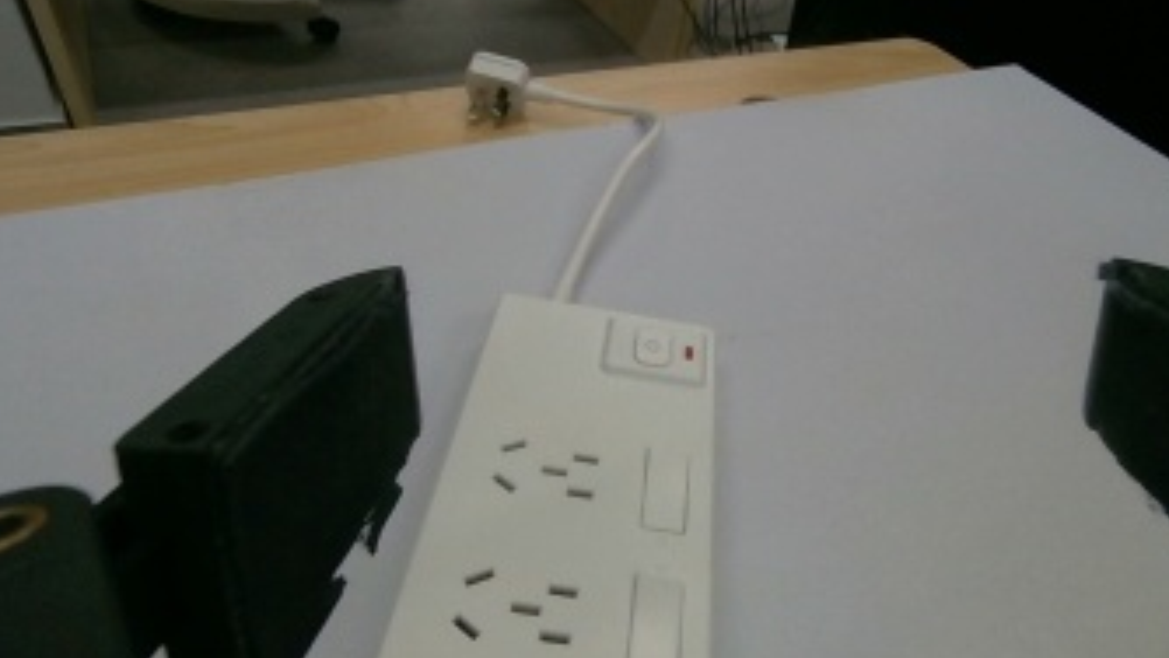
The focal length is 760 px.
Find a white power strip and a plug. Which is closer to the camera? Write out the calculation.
White power strip: pixel (561, 572), depth ≈ 21.1 cm
Plug: pixel (498, 75), depth ≈ 45.1 cm
Comparison: 21.1 < 45.1
Closer: white power strip
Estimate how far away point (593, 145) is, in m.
0.432
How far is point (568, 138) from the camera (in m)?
0.431
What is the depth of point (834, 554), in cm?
25.7
